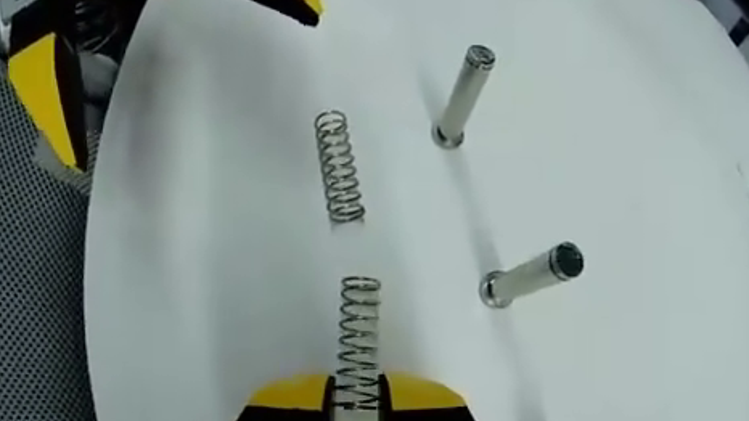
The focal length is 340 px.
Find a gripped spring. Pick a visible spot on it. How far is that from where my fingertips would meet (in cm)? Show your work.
Where the fingertips would meet: pixel (354, 384), depth: about 12.5 cm
Gripped spring: pixel (359, 314), depth: about 13.8 cm
Ahead = object depth - fingertip depth = 13.8 - 12.5 = 1.3 cm
Right of the fingertips: about 0.2 cm
Down from the fingertips: about -2.6 cm
Total distance = sqrt(ahead^2 + right^2 + down^2) = sqrt(1.3^2 + 0.2^2 + (-2.6)^2) = 2.9 cm
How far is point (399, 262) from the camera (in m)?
0.145
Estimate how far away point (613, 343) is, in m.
0.128
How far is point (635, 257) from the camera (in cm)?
14.3
